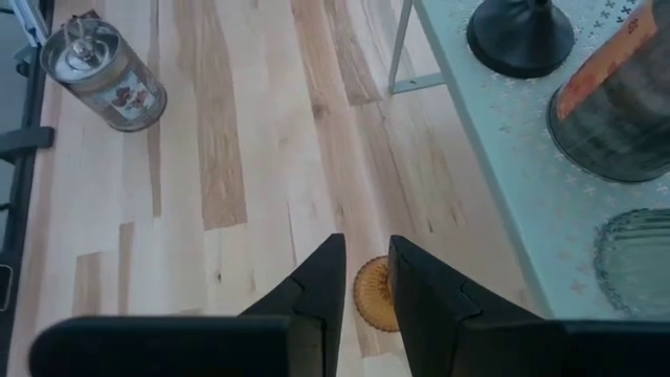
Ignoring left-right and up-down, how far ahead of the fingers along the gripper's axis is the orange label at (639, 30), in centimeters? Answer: about 6.7 centimeters
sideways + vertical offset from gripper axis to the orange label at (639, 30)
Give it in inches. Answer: 4.8 inches right, then 2.7 inches up
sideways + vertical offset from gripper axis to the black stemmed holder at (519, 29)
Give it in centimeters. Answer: 10.5 centimeters right, then 7.6 centimeters up
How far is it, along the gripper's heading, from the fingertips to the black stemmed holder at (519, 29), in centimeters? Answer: about 13.9 centimeters
